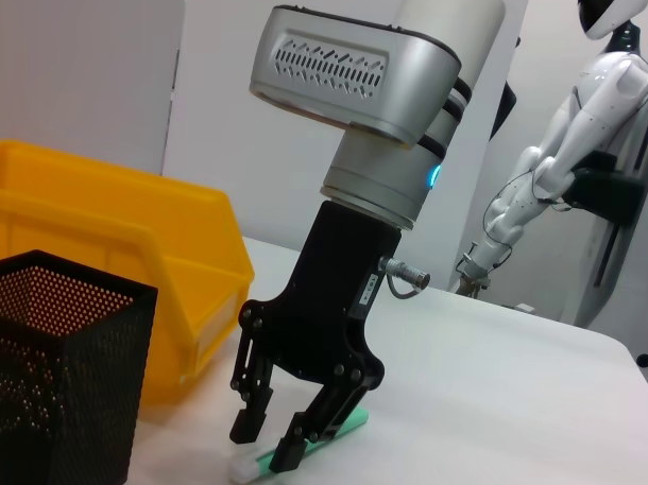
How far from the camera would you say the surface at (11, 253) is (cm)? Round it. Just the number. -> 39
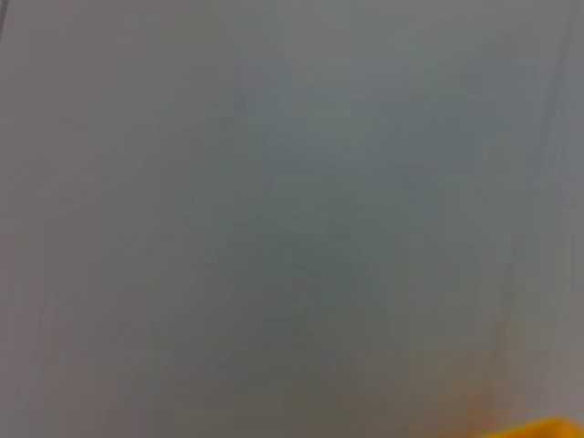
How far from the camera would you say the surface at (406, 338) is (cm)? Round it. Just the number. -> 40
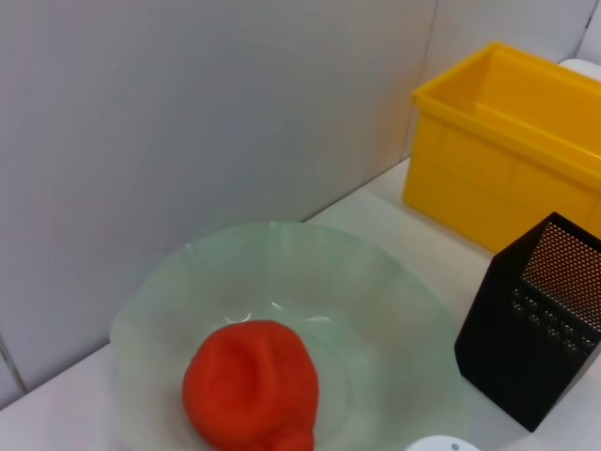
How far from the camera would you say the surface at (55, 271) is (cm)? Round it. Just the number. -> 34
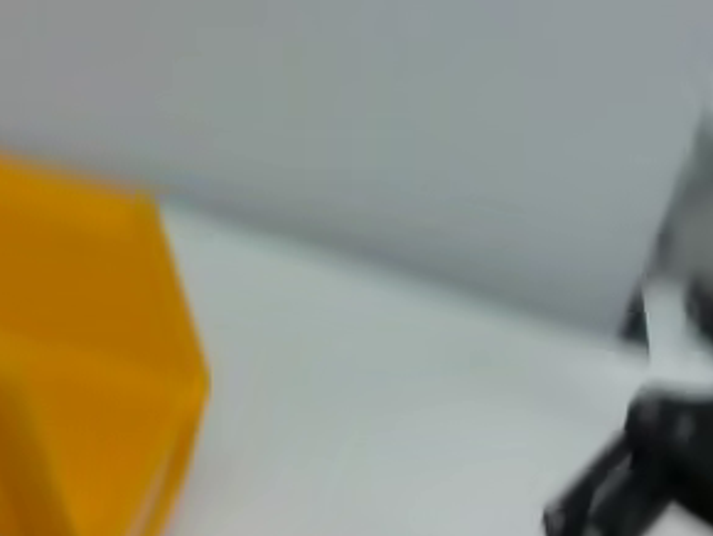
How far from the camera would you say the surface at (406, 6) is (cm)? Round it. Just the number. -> 81
